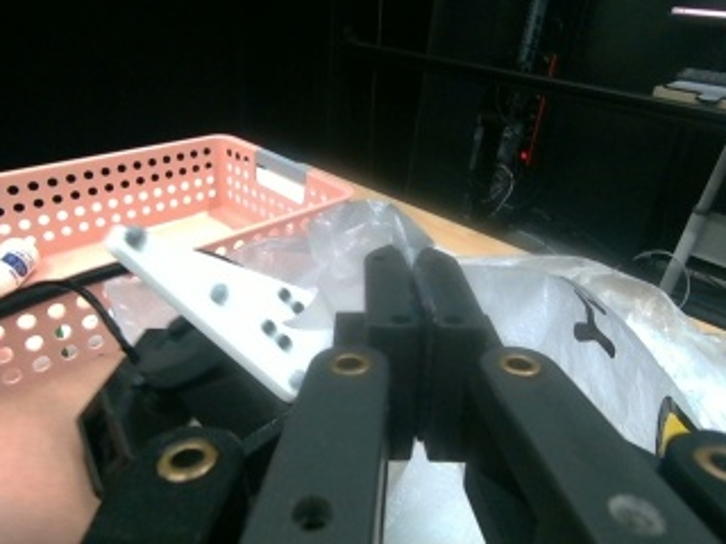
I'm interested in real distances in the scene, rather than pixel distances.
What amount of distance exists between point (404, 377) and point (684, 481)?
0.040 metres

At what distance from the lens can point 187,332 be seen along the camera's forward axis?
17.2 centimetres

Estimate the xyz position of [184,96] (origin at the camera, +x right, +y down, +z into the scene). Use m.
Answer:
(-0.469, -0.464, 1.297)

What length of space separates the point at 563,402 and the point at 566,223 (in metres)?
2.019

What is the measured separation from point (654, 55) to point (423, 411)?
77.27 inches

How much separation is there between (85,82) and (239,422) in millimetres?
1186

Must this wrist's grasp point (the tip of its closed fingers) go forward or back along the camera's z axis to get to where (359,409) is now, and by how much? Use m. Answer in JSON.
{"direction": "back", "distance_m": 0.050}

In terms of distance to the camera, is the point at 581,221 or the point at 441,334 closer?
the point at 441,334

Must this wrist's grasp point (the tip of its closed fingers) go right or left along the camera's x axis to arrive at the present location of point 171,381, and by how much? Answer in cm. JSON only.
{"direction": "left", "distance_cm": 7.3}

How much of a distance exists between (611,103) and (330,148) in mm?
837

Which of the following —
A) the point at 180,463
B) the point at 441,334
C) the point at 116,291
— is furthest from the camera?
the point at 116,291

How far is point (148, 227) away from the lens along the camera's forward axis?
19.85 inches

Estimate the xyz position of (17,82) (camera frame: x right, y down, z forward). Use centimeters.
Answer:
(-69.8, -38.3, 99.1)

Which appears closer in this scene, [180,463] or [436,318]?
[180,463]

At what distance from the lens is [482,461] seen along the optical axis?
7.5 cm

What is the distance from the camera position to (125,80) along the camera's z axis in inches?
45.64

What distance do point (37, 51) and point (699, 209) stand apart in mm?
1694

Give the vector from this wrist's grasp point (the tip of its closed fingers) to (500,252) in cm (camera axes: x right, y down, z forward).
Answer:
(13.7, -2.9, 41.2)

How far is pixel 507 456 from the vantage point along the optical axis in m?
0.062

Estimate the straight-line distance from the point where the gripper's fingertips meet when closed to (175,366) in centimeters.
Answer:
9.0

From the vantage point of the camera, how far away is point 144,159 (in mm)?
474

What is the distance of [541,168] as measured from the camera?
199.8 centimetres

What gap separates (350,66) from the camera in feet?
4.765

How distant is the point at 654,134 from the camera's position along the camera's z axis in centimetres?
154.6

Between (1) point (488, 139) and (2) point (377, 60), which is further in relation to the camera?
(1) point (488, 139)

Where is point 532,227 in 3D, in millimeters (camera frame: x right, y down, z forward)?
(689, -180, 2002)

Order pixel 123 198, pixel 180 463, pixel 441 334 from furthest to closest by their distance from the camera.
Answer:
pixel 123 198
pixel 441 334
pixel 180 463
